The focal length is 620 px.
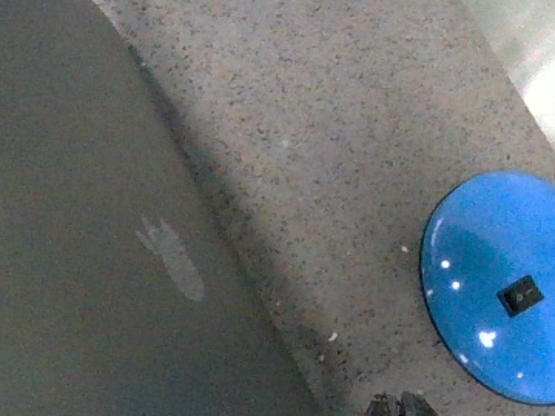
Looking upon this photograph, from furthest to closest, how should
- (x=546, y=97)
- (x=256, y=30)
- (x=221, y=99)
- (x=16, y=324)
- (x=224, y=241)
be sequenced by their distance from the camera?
(x=546, y=97) > (x=256, y=30) > (x=221, y=99) > (x=224, y=241) > (x=16, y=324)

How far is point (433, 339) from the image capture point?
0.32 metres

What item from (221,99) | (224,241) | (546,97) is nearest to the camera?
(224,241)

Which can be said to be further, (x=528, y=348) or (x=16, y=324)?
(x=528, y=348)

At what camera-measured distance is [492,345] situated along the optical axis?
31.2 cm

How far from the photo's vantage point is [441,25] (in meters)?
0.43

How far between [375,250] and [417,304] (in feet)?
0.12

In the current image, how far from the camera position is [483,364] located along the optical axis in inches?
12.25

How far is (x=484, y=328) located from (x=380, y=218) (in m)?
0.08

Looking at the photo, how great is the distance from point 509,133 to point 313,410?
0.24 m

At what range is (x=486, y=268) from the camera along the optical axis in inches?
12.87

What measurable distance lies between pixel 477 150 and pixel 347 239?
0.12 meters

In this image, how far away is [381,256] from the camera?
334 millimetres

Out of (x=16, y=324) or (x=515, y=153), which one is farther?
(x=515, y=153)

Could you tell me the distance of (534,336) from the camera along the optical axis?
0.32 meters

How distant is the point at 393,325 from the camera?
0.32 meters

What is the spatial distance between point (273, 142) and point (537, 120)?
0.656 feet

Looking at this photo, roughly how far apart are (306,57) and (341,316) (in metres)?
0.16

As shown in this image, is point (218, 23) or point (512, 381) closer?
point (512, 381)

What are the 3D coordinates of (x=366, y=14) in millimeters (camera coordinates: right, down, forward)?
(58, -124, 409)

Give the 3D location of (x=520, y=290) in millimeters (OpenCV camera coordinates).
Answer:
(126, 42, 306)

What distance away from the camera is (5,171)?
12.7 cm

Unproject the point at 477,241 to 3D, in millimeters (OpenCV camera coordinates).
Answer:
(112, 19, 337)
